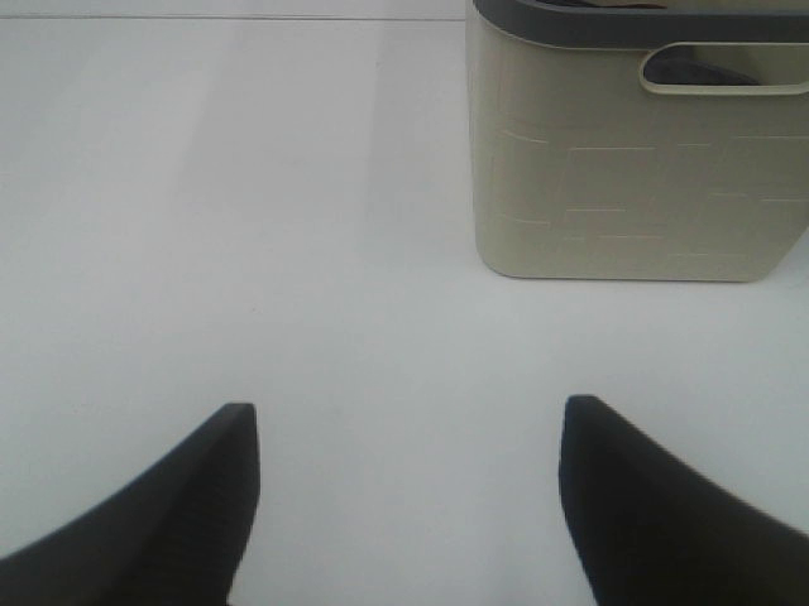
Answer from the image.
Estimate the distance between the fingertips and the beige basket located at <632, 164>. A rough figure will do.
28 cm
